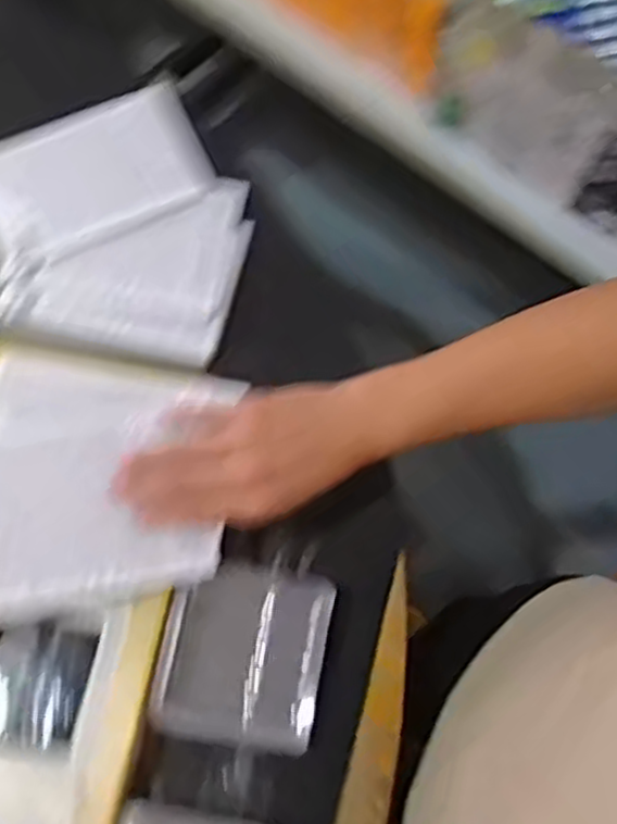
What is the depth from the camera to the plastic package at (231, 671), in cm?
53.9
